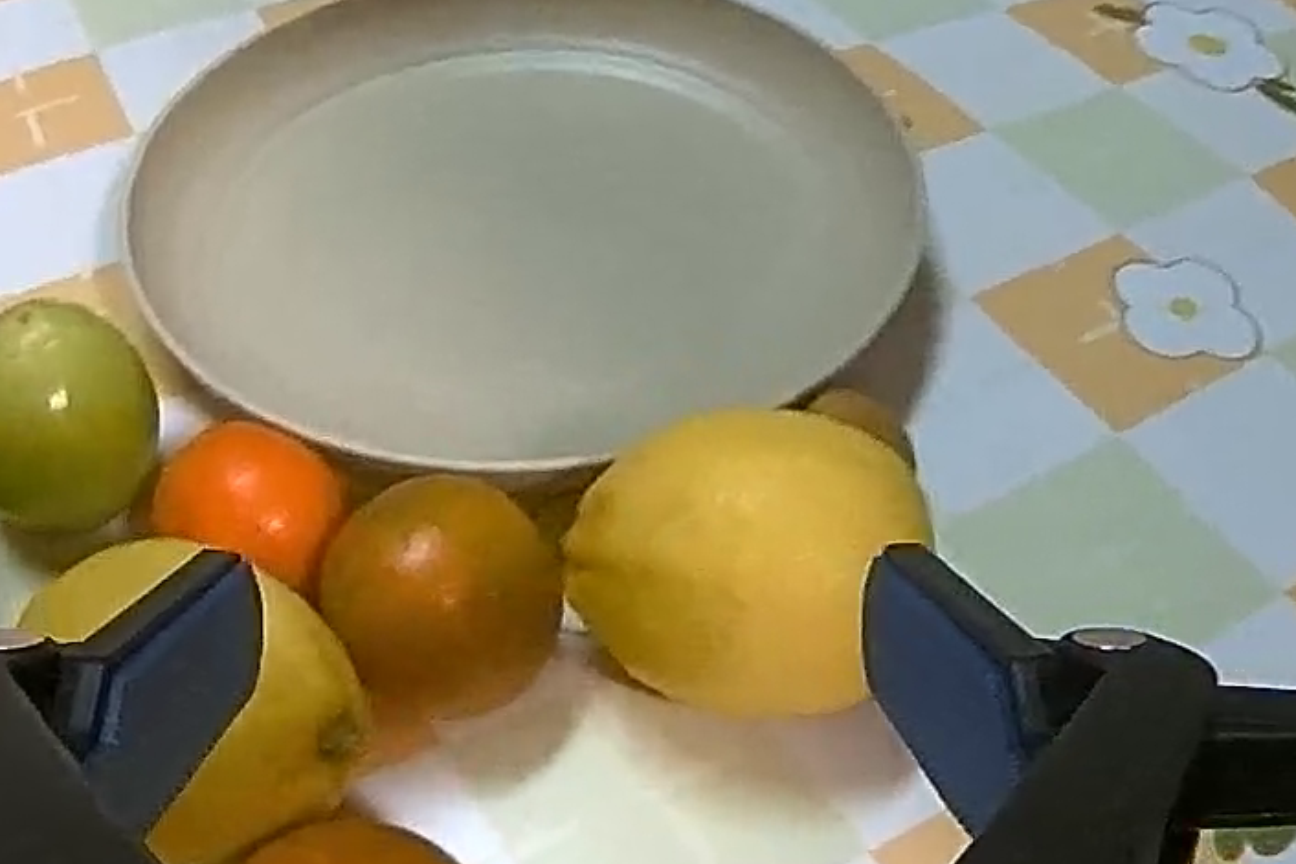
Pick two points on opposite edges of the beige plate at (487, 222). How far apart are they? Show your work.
Physical size ≈ 19.3 cm
Opposite edges: (129, 223), (922, 223)
Size in pixels = 922 − 129 = 793 px
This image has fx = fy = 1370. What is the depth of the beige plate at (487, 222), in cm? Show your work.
Depth = focal length × physical size / size in pixels = 1370 × 19.3 / 793 = 33.3 cm
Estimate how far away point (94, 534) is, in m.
0.28
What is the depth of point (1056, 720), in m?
0.09
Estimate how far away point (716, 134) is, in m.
0.38
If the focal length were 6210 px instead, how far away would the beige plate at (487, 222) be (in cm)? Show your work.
Depth = focal length × physical size / size in pixels = 6210 × 19.3 / 793 = 151.1 cm
